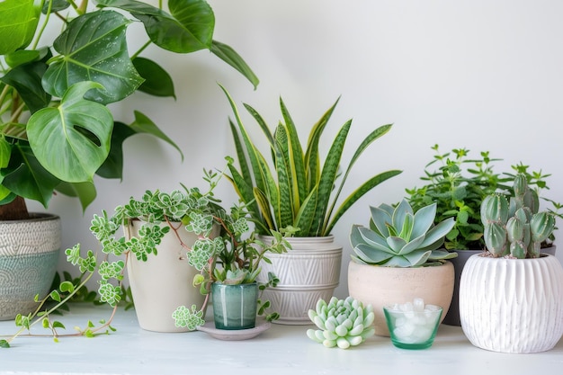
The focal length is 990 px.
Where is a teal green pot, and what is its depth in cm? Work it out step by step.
Position in the image: (235, 306)
Endpoints: (235, 285), (235, 328)
Span in pixels = 328 - 285 = 43 px
Actual span ≈ 6.3 cm
Depth = focal length × actual span / span in pixels = 990 × 6.3 / 43 = 145.0 cm
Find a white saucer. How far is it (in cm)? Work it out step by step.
Position in the image: (236, 332)
Endpoints: (198, 330), (269, 327)
Span in pixels = √((269 - 198)² + (330 - 327)²) = 71 px
Actual span ≈ 10.3 cm
Depth = focal length × actual span / span in pixels = 990 × 10.3 / 71 = 143.6 cm
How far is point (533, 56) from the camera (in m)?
1.676
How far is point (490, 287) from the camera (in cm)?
135.6
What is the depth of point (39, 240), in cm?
156.0
